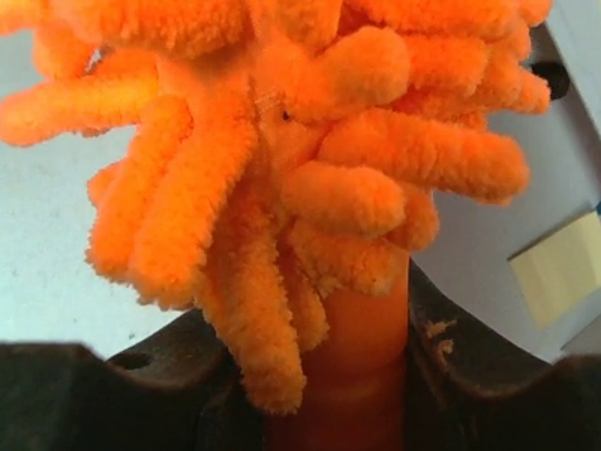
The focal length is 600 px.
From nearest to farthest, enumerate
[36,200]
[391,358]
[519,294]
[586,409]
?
[586,409] < [391,358] < [36,200] < [519,294]

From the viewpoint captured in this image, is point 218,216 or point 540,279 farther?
point 540,279

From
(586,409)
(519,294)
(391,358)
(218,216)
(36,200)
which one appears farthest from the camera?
(519,294)

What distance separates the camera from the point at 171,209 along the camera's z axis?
68mm

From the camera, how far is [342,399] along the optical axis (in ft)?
0.308

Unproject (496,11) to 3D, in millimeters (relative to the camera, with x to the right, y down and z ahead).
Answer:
(24, -26, 70)

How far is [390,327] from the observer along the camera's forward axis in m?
0.093

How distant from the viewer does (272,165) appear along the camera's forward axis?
0.076 meters

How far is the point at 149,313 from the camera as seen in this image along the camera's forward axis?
0.312 m

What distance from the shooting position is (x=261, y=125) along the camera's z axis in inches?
2.92

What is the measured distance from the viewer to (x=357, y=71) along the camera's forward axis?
66 millimetres

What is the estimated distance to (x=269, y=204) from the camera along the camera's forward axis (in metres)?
0.078

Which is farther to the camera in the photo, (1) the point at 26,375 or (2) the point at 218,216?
(2) the point at 218,216

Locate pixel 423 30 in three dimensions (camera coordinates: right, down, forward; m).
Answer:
(0.015, -0.024, 0.071)

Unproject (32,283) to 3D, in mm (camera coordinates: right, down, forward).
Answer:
(-129, 28, 297)

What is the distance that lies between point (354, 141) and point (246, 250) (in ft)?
0.064

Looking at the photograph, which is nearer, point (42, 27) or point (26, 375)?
point (26, 375)

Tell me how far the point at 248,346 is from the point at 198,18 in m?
0.040

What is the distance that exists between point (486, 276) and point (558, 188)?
0.283 ft

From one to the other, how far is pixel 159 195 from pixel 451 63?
3.9cm

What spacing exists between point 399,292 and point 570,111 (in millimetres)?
370

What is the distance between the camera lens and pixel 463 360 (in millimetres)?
80

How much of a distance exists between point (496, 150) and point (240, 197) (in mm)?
33
